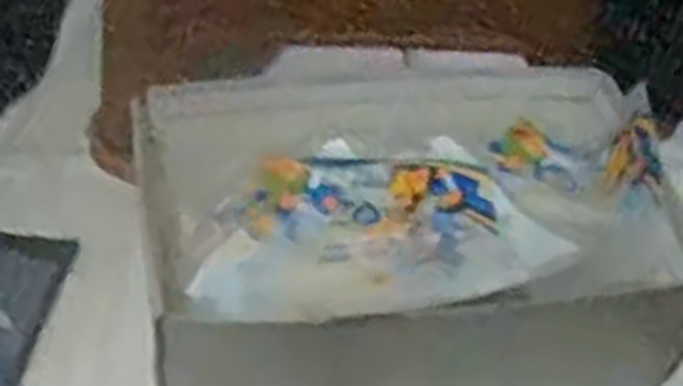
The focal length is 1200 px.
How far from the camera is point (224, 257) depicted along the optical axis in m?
0.728

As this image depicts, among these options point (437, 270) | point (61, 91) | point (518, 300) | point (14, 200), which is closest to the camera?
point (518, 300)

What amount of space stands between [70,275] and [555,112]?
1.073ft

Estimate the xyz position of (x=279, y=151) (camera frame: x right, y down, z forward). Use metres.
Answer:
(-0.039, -0.026, 0.763)

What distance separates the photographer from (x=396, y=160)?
777 mm

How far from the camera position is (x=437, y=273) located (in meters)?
0.703

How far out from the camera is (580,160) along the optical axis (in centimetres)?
77.5

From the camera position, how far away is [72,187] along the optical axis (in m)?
0.801

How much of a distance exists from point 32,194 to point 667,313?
1.346ft

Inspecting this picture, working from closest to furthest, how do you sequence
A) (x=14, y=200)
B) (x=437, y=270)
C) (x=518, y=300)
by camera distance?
(x=518, y=300) < (x=437, y=270) < (x=14, y=200)

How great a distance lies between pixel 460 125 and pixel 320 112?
92 millimetres

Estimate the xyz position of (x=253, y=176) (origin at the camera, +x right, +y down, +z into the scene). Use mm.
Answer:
(-56, -11, 755)

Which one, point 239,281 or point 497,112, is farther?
point 497,112

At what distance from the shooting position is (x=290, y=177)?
0.758 meters

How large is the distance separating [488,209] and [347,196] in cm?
8.8

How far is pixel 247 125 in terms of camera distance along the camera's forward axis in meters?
0.765

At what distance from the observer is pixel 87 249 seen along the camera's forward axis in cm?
76.5

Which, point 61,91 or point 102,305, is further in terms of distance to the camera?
point 61,91

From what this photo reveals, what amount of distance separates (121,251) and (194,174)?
0.230ft

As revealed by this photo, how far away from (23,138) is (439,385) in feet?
1.140

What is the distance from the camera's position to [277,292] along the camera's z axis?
0.714 meters

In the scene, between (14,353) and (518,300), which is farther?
(14,353)

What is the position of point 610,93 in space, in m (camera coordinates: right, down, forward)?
(0.169, -0.063, 0.763)
